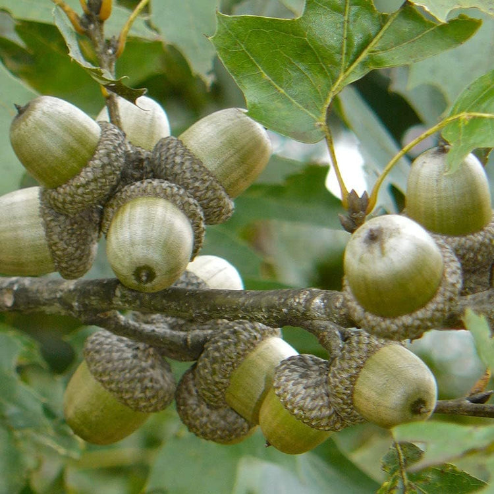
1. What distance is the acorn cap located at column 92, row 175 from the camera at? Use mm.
159
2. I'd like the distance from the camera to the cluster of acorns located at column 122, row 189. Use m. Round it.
0.16
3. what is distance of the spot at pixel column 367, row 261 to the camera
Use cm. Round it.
13
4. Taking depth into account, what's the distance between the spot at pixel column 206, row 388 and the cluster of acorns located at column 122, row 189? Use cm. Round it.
3
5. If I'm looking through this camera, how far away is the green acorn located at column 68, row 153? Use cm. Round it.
16
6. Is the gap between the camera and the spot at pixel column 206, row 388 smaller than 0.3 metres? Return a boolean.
True
